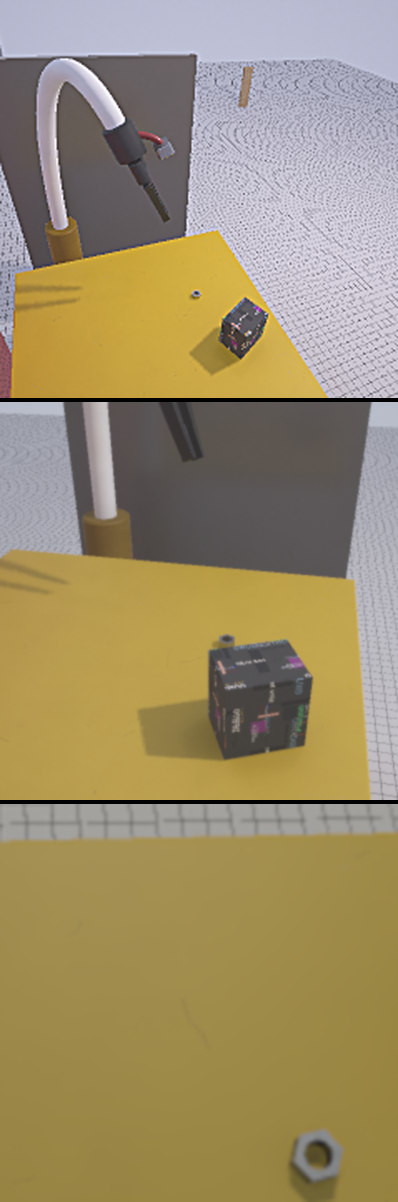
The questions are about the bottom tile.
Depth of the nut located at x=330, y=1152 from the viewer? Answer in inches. 14.3 in from the camera.
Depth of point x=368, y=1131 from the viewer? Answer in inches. 14.8 in from the camera.
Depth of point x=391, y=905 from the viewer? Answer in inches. 16.5 in from the camera.
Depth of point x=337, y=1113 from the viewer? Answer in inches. 14.9 in from the camera.
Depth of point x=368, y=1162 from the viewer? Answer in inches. 14.6 in from the camera.
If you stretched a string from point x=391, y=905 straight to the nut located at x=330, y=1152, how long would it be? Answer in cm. About 13.2 cm, straight-line.
